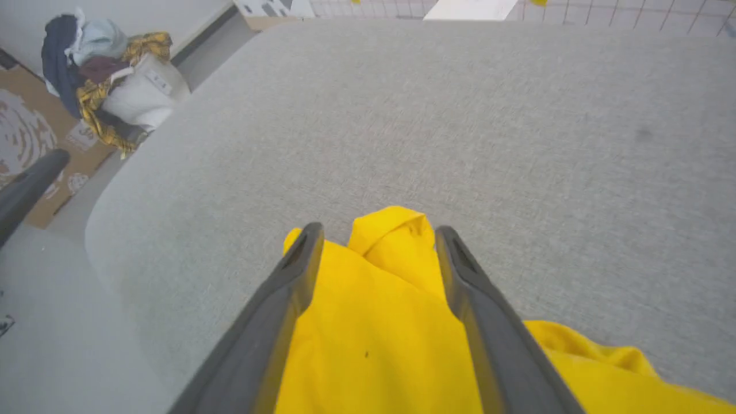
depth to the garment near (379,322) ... 164 mm
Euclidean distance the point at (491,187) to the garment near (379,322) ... 110 mm
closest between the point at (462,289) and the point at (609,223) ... the point at (462,289)
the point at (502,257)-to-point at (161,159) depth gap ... 186 mm
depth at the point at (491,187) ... 186 mm
